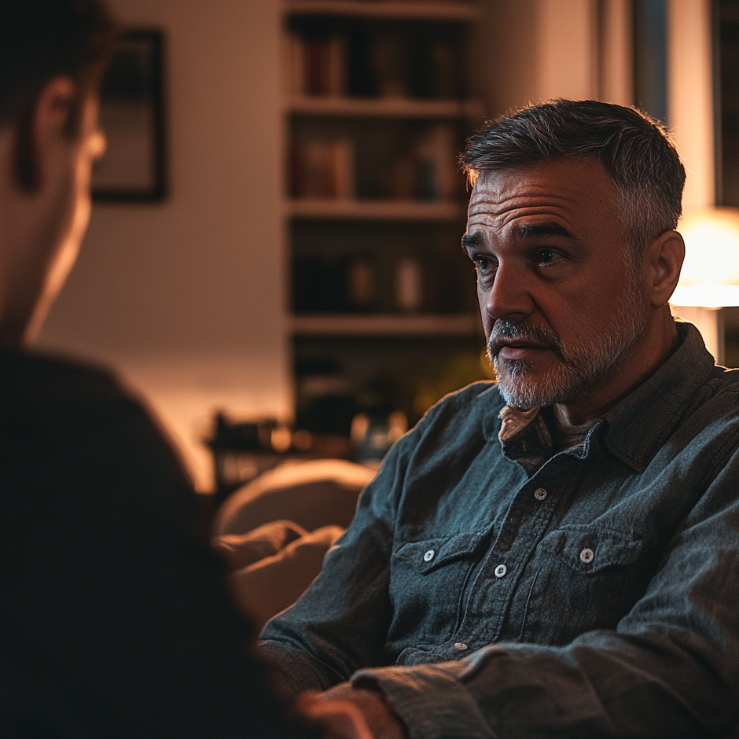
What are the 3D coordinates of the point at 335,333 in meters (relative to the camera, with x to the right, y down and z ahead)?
(-0.16, -0.17, 4.37)

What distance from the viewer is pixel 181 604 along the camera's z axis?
1.60 feet

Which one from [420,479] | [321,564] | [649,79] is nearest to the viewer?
[420,479]

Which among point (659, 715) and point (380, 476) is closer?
point (659, 715)

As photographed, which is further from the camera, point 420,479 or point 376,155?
point 376,155

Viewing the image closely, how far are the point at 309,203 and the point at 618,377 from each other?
3097mm

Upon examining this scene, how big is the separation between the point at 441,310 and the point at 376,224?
0.55m

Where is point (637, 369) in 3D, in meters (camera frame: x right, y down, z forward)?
(0.35, 0.00, 1.22)

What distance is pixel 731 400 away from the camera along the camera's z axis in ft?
3.62

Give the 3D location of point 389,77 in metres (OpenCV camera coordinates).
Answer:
(0.10, -1.41, 4.53)

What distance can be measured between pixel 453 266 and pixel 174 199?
4.21ft

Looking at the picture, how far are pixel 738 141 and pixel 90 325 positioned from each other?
102 inches

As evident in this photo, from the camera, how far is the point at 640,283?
1.22 m

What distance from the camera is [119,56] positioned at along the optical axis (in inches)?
154

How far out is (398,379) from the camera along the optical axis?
4.10 metres

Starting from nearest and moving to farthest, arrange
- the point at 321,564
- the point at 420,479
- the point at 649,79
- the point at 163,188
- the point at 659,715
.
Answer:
1. the point at 659,715
2. the point at 420,479
3. the point at 321,564
4. the point at 649,79
5. the point at 163,188

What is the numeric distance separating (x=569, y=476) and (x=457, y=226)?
324cm

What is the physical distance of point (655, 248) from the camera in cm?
124

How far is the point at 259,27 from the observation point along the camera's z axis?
402cm

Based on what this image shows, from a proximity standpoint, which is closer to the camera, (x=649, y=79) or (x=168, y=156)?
(x=649, y=79)

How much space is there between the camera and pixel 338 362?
4.44 m

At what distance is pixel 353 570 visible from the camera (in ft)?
4.28

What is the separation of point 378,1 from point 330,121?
1.93ft
